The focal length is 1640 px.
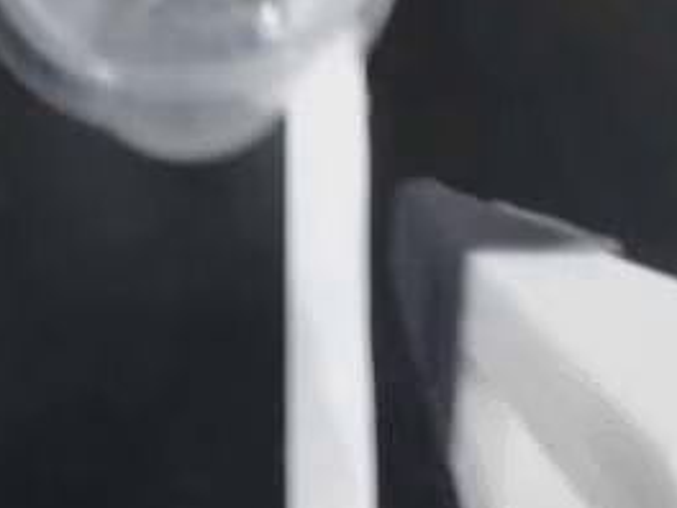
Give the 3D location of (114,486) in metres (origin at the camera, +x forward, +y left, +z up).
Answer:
(0.160, 0.022, -0.023)

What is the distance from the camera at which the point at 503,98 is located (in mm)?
176

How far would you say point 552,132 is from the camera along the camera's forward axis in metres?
0.17

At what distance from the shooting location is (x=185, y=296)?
0.17 meters

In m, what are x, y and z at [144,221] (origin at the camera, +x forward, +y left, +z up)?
(0.170, 0.020, 0.003)

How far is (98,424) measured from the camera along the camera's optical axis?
162 millimetres

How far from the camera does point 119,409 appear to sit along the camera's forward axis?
0.16m

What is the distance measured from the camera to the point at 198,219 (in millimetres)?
170

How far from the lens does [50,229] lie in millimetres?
169

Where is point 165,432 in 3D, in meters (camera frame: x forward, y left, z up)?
(0.162, 0.017, -0.018)

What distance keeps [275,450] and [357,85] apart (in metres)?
0.04

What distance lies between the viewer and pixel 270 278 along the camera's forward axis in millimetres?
168

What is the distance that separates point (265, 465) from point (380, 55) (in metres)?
0.05

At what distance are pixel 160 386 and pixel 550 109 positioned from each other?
51 millimetres

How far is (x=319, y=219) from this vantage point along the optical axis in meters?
0.17
